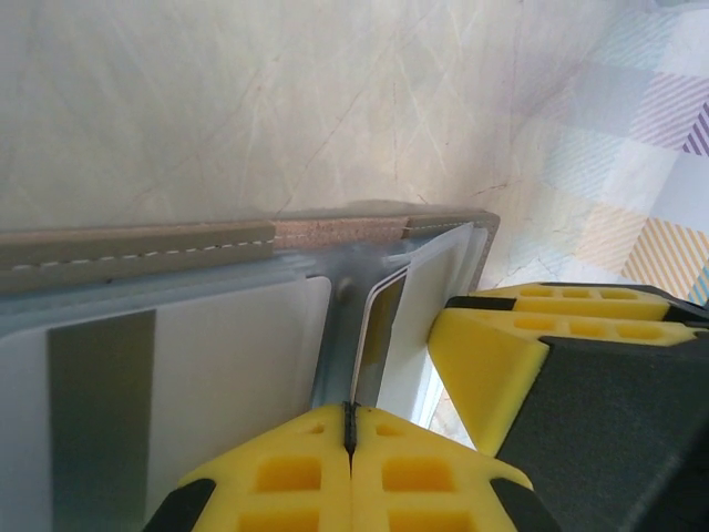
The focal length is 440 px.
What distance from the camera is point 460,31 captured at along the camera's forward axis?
96mm

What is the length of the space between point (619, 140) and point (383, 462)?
0.26 meters

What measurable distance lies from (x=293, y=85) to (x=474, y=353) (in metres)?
0.08

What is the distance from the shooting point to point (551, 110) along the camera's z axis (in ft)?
0.51

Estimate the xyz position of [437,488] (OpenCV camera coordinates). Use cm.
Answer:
(1.4, 3.6, 7.0)

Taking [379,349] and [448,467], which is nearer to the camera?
[448,467]

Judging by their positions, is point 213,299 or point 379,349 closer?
point 213,299

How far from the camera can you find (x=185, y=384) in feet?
0.21

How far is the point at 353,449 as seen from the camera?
7.0 cm

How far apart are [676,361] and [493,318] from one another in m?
0.04

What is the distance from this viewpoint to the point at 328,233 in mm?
90

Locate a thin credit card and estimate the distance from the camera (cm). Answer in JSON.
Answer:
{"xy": [374, 321], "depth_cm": 9.6}

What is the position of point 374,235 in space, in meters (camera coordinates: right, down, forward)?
(0.006, -0.008, 0.103)

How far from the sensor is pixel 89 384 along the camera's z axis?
2.09 inches

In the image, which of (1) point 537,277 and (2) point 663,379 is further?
(1) point 537,277

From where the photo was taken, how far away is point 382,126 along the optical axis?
9.0 centimetres

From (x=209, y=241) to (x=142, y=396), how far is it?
0.03 metres

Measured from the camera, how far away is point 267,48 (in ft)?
0.21
